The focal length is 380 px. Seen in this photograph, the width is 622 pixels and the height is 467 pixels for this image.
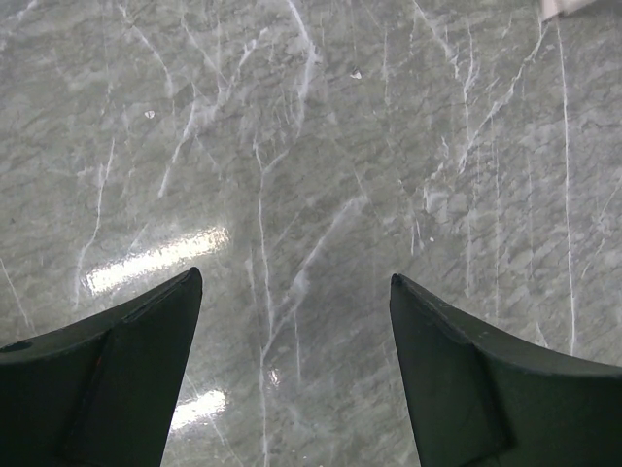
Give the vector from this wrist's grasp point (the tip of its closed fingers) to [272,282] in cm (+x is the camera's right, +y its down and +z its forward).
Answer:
(-2.4, 2.0, 15.8)

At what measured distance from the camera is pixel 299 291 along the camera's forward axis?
0.310 m

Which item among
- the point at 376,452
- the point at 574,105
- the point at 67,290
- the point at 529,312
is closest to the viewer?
the point at 67,290

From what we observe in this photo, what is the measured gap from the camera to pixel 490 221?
34.3 centimetres

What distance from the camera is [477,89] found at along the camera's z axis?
352mm

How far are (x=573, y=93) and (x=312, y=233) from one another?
0.296m

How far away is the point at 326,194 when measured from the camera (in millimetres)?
320

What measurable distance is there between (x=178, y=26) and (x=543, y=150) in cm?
34.6

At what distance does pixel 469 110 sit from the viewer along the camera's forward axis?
34.8 centimetres

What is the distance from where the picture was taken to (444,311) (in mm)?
103

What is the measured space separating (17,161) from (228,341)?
0.210 m

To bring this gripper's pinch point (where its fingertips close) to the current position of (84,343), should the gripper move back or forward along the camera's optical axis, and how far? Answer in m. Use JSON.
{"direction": "back", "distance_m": 0.073}

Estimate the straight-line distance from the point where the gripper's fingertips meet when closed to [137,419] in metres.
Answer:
0.072

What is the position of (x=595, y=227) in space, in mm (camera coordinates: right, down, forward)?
(274, -8, 361)

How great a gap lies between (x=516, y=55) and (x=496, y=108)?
2.34 inches

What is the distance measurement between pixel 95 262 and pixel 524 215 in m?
0.368

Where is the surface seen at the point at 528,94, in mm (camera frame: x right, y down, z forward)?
(209, -135, 360)

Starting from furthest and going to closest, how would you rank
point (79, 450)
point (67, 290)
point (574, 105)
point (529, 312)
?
point (574, 105) > point (529, 312) > point (67, 290) > point (79, 450)

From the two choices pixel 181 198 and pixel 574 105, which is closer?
pixel 181 198

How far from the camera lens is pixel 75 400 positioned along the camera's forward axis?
2.77 inches

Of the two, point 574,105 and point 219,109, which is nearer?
point 219,109

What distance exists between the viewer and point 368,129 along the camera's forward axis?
0.331 meters

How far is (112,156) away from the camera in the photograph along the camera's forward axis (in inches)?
11.59

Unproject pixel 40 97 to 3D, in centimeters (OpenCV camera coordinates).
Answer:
(-20.7, -10.6, 28.9)

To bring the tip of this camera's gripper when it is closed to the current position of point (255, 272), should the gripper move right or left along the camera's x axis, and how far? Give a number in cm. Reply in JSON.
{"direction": "left", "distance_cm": 3.8}

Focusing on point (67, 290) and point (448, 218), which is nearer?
point (67, 290)

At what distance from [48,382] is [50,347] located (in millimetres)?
12
